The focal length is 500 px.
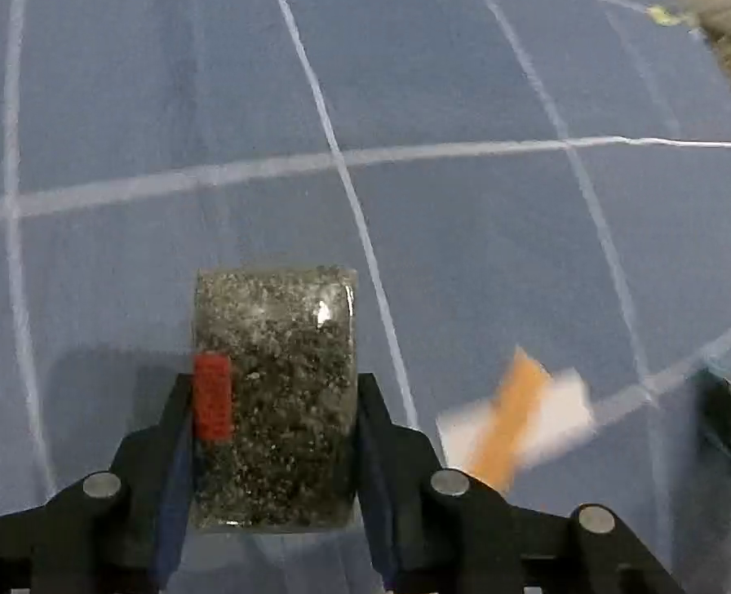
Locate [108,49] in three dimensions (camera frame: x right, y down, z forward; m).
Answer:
(-0.103, -0.102, 0.169)

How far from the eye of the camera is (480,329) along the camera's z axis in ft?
0.634

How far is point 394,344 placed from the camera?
0.180m

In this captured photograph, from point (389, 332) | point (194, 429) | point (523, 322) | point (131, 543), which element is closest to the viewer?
point (131, 543)

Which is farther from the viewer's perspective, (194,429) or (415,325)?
(415,325)

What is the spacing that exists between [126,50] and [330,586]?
22.0 centimetres

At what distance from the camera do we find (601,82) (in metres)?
0.265

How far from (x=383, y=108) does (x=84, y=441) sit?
6.80 inches

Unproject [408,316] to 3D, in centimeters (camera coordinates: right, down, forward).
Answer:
(1.6, 0.7, 18.4)

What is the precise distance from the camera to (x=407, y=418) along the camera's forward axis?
176mm

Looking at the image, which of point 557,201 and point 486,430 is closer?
point 486,430

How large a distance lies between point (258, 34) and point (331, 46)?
3.3 cm

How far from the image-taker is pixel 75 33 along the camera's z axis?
0.165m

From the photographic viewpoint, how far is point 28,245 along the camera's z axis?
5.64 inches

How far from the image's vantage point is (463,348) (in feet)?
0.619

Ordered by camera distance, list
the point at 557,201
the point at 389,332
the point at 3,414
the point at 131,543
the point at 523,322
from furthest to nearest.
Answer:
the point at 557,201 > the point at 523,322 > the point at 389,332 > the point at 3,414 > the point at 131,543

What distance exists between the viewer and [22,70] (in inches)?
6.06

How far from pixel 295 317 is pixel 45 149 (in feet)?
0.422

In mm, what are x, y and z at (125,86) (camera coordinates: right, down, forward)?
(-92, -82, 168)

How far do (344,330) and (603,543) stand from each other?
0.064m

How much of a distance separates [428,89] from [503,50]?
0.065m

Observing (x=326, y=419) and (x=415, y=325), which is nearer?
(x=326, y=419)

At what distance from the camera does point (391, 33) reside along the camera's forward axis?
0.710ft
